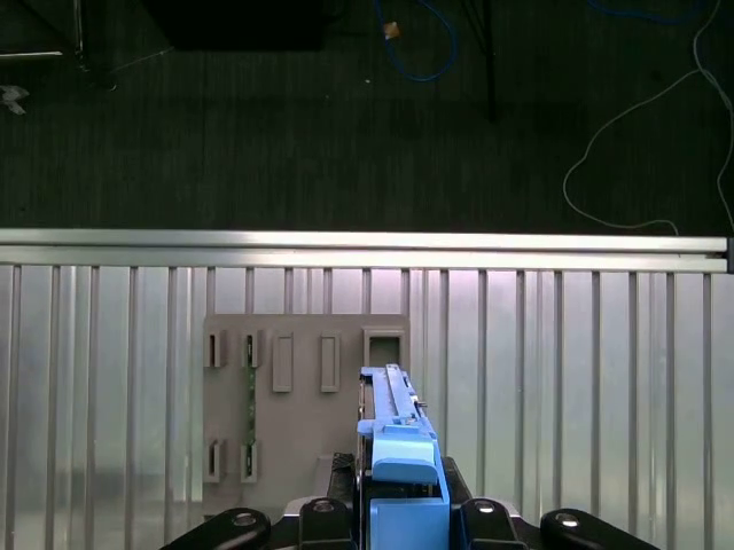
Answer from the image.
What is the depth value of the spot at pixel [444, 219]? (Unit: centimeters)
Roughly 129.2 centimeters.
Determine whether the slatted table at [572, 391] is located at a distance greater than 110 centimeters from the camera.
No.
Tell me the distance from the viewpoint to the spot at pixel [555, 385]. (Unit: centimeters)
Estimated at 46.6 centimeters.
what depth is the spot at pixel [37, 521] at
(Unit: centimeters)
45.3 centimeters from the camera.
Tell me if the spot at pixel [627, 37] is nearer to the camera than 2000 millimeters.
Yes.
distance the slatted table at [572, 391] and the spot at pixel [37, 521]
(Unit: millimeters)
I get 560 millimeters.
